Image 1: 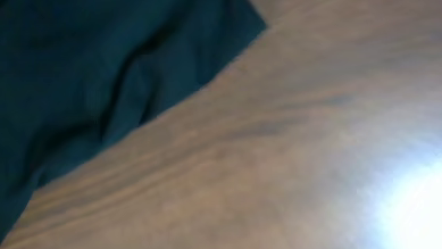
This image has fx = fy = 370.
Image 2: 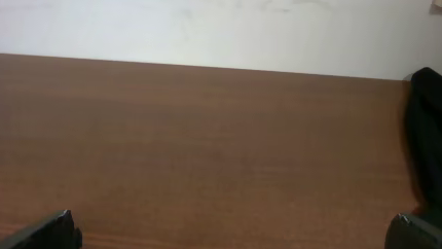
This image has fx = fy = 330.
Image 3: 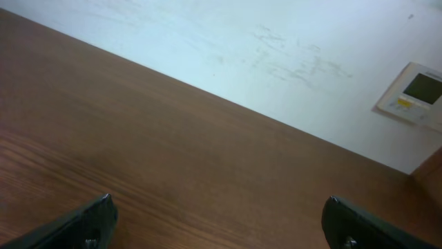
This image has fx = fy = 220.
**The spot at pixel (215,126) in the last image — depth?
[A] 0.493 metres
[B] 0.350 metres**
A

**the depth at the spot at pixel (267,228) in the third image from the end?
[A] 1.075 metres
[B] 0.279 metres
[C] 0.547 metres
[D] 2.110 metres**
B

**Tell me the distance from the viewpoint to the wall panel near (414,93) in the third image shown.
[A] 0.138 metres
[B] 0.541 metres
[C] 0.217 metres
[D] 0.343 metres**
B

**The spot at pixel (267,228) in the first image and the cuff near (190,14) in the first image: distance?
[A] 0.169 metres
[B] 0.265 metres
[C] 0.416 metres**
A

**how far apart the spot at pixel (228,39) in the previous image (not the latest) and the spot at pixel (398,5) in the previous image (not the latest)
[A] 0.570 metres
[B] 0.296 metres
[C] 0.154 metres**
B

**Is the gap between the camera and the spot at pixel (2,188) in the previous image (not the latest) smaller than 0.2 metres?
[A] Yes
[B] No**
B

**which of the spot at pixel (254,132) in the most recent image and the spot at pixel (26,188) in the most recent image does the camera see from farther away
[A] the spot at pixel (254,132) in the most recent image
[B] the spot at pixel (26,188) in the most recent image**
A

